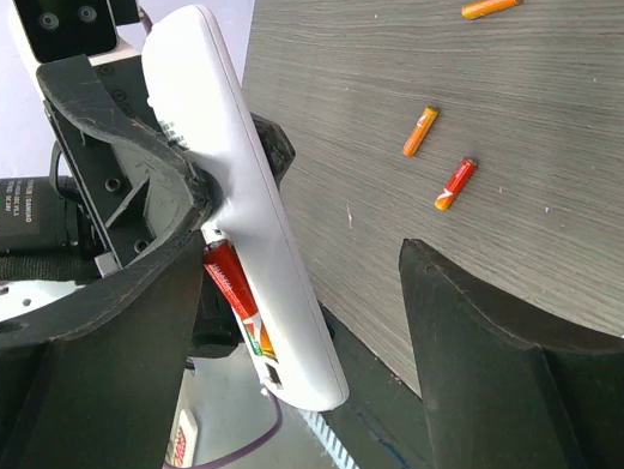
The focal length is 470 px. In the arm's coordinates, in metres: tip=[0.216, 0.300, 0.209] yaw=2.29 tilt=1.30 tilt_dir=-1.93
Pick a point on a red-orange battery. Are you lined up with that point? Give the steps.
Red-orange battery: at (468, 164)
Going straight down, the gripper lands at: (300, 244)
Error right in the picture ~ -0.086 m, after correcting for the viewing angle (in raw pixels, the point is right of the landing spot)
Error up in the picture ~ 0.058 m
Picture right, in the arm's axes = (cos(yaw), sin(yaw)) = (cos(2.29), sin(2.29)) = (-0.659, 0.752)
Picture up, in the arm's axes = (-sin(yaw), cos(yaw)) = (-0.752, -0.659)
Move = error right * picture right + error up * picture up = -0.086 * (-0.659, 0.752) + 0.058 * (-0.752, -0.659) = (0.013, -0.103) m
New position = tip + move = (0.216, 0.300) + (0.013, -0.103) = (0.229, 0.197) m
Distance to move = sqrt(0.013**2 + (-0.103)**2) = 0.104 m
Lined up (within 0.02 m)? 0.104 >= 0.02, so no
